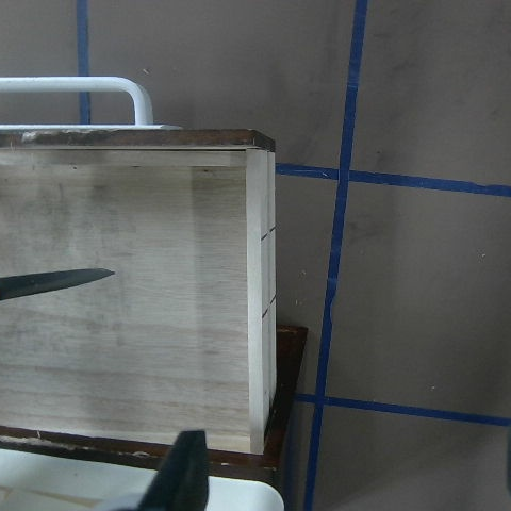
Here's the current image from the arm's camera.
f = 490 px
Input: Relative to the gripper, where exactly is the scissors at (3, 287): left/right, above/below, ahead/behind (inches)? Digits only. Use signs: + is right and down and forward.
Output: [-7.7, -1.1, 5.0]
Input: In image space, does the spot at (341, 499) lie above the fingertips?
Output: no
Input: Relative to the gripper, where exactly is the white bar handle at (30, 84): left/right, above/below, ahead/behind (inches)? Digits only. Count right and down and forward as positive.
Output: [-7.8, -6.0, 6.7]
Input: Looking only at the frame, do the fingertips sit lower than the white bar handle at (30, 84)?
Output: yes
